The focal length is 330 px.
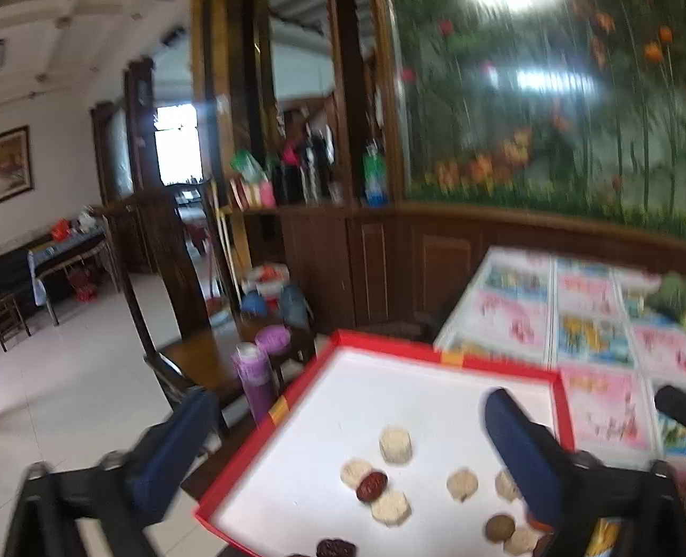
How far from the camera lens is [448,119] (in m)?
1.327

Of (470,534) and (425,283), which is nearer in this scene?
(470,534)

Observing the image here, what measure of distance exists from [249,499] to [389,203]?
147.0 cm

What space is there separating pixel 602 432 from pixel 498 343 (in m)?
0.192

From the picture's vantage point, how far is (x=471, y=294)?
0.522 metres

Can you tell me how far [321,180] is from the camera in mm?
1853

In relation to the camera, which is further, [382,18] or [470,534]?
[382,18]

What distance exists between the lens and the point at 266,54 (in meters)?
1.868

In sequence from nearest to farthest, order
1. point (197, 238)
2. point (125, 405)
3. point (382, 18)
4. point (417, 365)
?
point (417, 365) → point (382, 18) → point (125, 405) → point (197, 238)

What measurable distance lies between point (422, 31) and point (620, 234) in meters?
1.277

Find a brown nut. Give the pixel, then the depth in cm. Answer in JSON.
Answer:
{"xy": [499, 528], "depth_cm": 15.7}

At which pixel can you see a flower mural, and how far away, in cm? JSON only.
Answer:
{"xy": [564, 85], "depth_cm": 96.9}

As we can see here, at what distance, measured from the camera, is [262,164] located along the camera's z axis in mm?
2056

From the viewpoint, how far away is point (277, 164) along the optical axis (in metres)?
1.629

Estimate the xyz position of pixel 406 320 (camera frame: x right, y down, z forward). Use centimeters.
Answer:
(34.3, 22.5, 173.9)

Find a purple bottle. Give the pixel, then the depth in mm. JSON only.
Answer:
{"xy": [257, 377], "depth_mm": 544}

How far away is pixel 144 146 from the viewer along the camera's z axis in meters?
2.857

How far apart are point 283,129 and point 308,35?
288.5 centimetres

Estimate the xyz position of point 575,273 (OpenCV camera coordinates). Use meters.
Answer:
(0.487, -0.018, 0.562)

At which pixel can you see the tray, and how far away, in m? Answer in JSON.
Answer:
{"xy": [298, 414], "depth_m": 0.298}

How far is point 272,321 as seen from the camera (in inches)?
42.77
